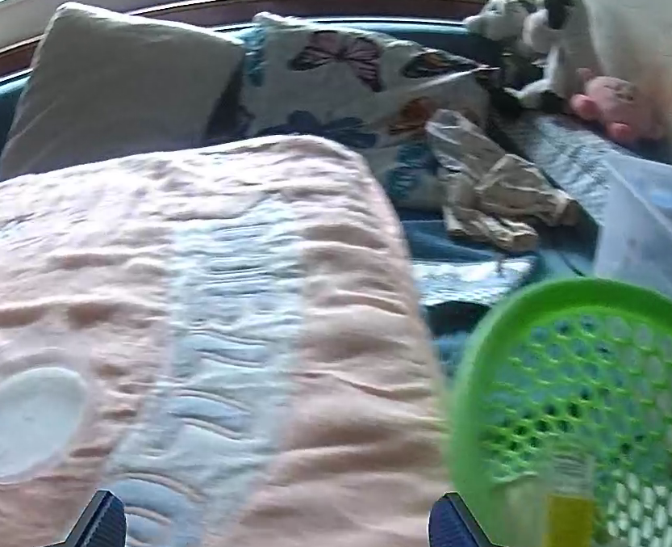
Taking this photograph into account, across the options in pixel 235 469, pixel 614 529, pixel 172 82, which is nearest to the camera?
pixel 235 469

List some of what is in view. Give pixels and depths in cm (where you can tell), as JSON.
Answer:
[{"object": "small clear bottle", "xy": [569, 519]}, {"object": "green basket", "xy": [644, 487], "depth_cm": 32.1}]

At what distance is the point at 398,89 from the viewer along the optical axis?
1.085 metres

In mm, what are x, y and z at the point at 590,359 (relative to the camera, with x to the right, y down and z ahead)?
(173, 50, 302)

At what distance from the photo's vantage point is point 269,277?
31.9 cm

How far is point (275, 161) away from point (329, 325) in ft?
0.806

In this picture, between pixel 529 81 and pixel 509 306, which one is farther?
pixel 529 81

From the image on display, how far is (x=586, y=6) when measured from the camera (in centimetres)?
102.9

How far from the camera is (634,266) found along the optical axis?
60.7 cm

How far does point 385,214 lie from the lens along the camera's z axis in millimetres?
409

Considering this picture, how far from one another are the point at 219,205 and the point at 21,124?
946mm

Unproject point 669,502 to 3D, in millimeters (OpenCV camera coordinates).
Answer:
(272, 160, 298)

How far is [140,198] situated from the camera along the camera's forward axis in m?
0.419

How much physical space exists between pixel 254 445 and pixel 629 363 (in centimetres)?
26.2

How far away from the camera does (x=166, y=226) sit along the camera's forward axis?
37.5cm

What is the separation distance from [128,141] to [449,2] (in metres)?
1.080

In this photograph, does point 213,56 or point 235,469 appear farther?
point 213,56

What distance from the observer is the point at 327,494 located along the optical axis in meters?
0.188
